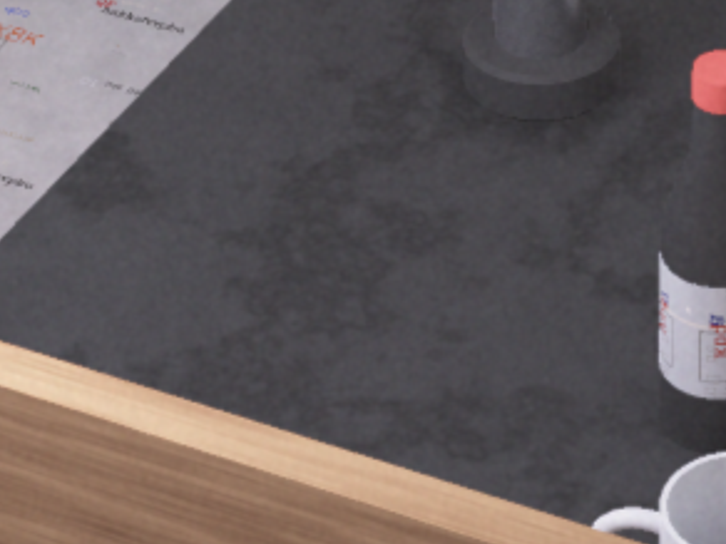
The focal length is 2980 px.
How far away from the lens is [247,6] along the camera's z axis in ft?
6.345

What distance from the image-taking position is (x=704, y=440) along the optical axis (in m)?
1.576

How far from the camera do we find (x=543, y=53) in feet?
5.929

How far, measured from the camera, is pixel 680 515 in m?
1.458

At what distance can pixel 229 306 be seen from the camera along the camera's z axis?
66.87 inches

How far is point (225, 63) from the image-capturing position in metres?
1.885

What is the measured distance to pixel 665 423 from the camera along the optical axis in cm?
159.1
